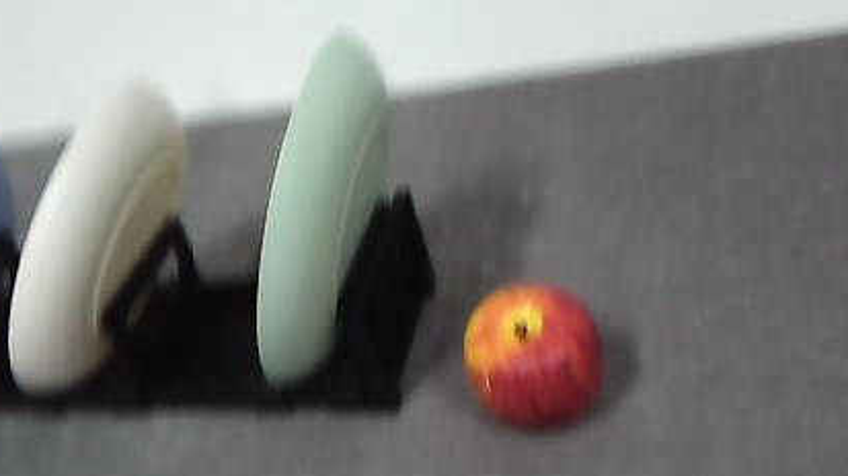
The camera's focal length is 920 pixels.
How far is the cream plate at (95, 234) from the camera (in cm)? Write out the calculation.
Actual size: about 18.1 cm
Opposite edges: (19, 386), (164, 96)
Size in pixels = sqrt((164 - 19)^2 + (386 - 96)^2) = 324 px
Distance = focal length * actual size / size in pixels = 920 * 18.1 / 324 = 51.4 cm
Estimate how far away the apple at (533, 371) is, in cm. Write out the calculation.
Actual size: about 7.4 cm
Opposite edges: (533, 284), (533, 427)
Size in pixels = 427 - 284 = 143 px
Distance = focal length * actual size / size in pixels = 920 * 7.4 / 143 = 47.6 cm
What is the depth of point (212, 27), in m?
0.821
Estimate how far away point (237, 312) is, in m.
0.621
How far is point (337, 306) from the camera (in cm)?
48.7
